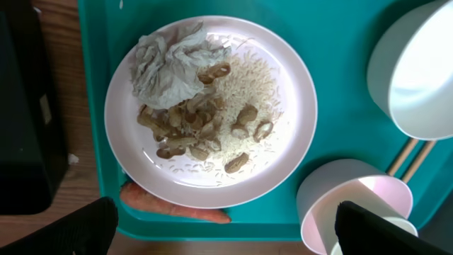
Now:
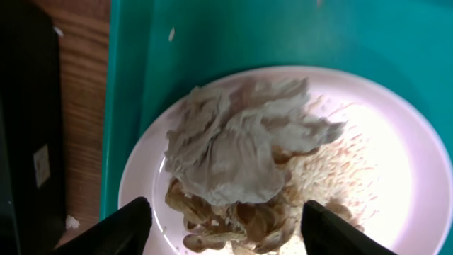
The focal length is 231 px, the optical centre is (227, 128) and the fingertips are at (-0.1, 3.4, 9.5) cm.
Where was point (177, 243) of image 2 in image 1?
[153, 156]
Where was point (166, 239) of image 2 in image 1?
[146, 155]
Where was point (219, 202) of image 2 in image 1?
[166, 103]
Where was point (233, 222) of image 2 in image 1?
[186, 131]
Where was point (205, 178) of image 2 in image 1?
[156, 90]
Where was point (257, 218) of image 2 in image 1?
[197, 119]
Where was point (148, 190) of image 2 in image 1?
[125, 117]
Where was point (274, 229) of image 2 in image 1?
[207, 122]
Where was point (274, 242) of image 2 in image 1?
[208, 131]
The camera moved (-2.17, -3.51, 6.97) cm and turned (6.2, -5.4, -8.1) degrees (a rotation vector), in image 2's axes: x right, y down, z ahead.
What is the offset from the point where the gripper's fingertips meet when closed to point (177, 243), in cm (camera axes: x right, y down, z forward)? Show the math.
Match in image 1: (153, 156)
Lens distortion: small
With the camera's turn undone = (153, 156) rotated by (-6.2, 5.4, 8.1) degrees = (170, 171)
Shift in y = 171 - 243 = -72 px
Pixels from centre = 171 - 128 = 43 px
Depth = (focal length * move down - pixels from centre * move ahead) / shift = (231 * (-3.51) - 43 * 6.97) / (-72) = (-810.81 - 299.71) / (-72) = -1110.52 / (-72) = 15.4 cm
Right of the camera = (x - centre x) * depth / focal length = (177 - 227) * 15.4 / 231 = -3.3 cm
Down from the camera = (y - centre y) * depth / focal length = (243 - 128) * 15.4 / 231 = 7.7 cm
Offset = (right, down, depth) - fingertips = (-3.3, 7.7, 15.4) - (-0.1, 3.4, 9.5) = (-3.2, 4.3, 5.9) cm
Would closing now pinch that exact spot? no
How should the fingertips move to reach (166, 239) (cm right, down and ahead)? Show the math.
Match in image 1: (146, 155)
Lens distortion: small
With the camera's turn undone = (146, 155) rotated by (-6.2, 5.4, 8.1) degrees = (164, 169)
Shift in y = 169 - 239 = -70 px
Pixels from centre = 169 - 128 = 41 px
Depth = (focal length * move down - pixels from centre * move ahead) / shift = (231 * (-3.51) - 41 * 6.97) / (-70) = (-810.81 - 285.77) / (-70) = -1096.58 / (-70) = 15.7 cm
Right of the camera = (x - centre x) * depth / focal length = (166 - 227) * 15.7 / 231 = -4.1 cm
Down from the camera = (y - centre y) * depth / focal length = (239 - 128) * 15.7 / 231 = 7.5 cm
Offset = (right, down, depth) - fingertips = (-4.1, 7.5, 15.7) - (-0.1, 3.4, 9.5) = (-4.0, 4.1, 6.2) cm
Would closing now pinch that exact spot? no
